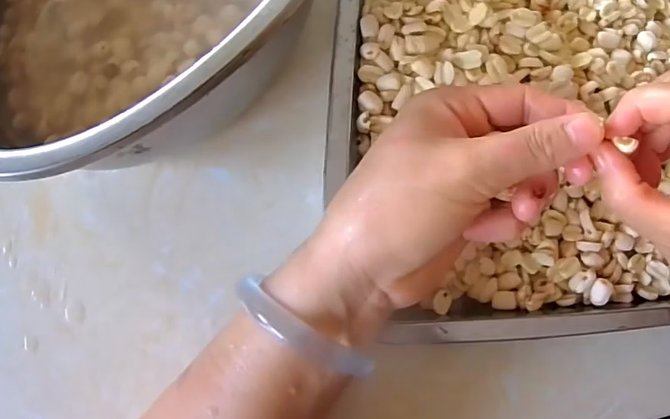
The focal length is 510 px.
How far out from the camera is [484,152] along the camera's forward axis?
18.4cm

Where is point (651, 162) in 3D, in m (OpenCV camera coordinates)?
(0.143, -0.021, 0.202)

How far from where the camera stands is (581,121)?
7.21 inches

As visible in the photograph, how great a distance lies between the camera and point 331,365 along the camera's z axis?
21.5 cm

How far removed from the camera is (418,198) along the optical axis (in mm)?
185

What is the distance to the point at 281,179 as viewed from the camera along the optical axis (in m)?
0.311

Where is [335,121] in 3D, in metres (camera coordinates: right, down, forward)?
(-0.001, -0.047, 0.277)

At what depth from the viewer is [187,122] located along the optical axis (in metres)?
0.306

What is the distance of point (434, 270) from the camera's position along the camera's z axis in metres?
0.212

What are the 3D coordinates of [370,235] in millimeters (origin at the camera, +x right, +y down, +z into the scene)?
(13, 9, 192)

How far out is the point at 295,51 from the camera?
30.4cm

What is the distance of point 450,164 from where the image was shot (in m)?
0.185
